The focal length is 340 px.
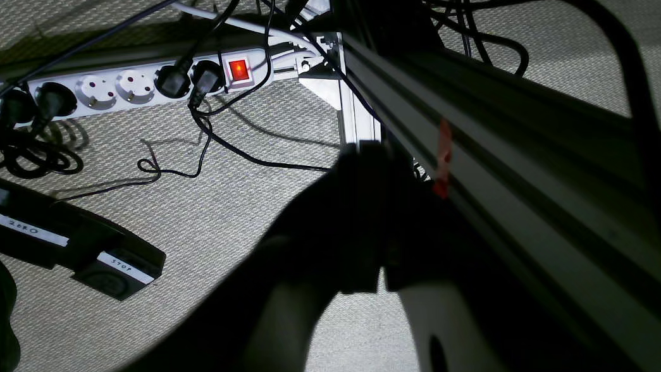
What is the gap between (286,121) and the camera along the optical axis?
50.9 cm

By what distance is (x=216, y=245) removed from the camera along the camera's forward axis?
0.599 meters

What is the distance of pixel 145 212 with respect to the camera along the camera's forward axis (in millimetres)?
550

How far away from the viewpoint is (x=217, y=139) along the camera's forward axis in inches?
19.97

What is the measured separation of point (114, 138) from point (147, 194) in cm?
9.2

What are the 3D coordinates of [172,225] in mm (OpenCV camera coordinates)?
(-245, 61, 569)

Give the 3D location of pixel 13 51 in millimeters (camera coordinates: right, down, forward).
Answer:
(-360, -154, 420)

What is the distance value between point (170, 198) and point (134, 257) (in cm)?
10.8

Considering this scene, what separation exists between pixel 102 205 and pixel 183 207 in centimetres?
10.6

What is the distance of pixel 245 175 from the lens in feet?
1.769

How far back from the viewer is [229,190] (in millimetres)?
548

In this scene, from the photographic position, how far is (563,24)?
54.7cm

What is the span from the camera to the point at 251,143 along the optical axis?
0.519 m

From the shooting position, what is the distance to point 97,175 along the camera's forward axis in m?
0.512

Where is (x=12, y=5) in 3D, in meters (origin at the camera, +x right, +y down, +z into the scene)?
(-0.343, -0.197, 0.397)

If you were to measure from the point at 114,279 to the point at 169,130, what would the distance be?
0.254m

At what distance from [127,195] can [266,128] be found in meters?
0.224

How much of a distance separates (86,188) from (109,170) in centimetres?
4.5
